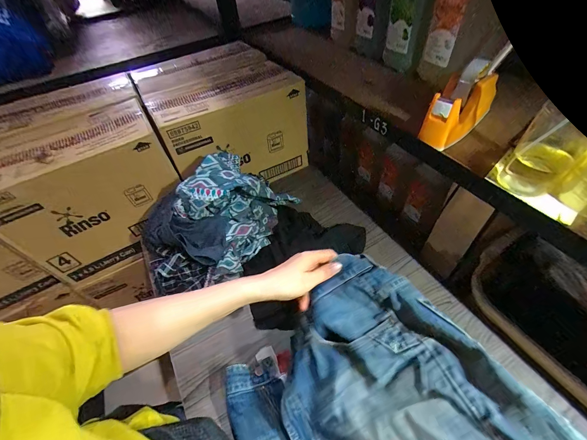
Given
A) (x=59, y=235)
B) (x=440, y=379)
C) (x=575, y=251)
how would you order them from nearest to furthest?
(x=440, y=379) → (x=575, y=251) → (x=59, y=235)

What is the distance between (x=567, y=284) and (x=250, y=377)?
603mm

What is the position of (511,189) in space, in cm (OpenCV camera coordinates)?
(35.0, -4.9, 44.4)

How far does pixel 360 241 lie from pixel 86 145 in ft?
2.215

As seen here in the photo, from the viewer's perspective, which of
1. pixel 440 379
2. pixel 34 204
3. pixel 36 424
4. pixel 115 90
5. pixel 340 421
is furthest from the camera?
pixel 115 90

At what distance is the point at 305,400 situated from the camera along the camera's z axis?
0.414 metres

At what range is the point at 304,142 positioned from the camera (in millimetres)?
872

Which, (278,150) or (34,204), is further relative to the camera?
(278,150)

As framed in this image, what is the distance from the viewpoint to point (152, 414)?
1.286ft

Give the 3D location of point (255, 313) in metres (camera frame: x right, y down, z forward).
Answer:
(-0.083, 0.206, 0.610)

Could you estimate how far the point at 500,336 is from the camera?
59.2 centimetres

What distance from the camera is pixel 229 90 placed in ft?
2.392

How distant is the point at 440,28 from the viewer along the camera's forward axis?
59.1 centimetres

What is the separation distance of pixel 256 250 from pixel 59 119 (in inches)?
23.61

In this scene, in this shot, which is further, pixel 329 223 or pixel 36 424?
pixel 329 223

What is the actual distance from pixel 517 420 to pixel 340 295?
0.740 feet

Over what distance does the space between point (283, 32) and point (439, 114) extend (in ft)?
2.986

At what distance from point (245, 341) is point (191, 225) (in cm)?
28.9

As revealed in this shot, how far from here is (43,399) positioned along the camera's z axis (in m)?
0.214

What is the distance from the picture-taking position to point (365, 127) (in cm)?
92.5

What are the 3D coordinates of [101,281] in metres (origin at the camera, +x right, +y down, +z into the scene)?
(-0.572, 0.183, 0.824)

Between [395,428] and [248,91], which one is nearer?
[395,428]

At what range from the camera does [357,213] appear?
0.785 meters
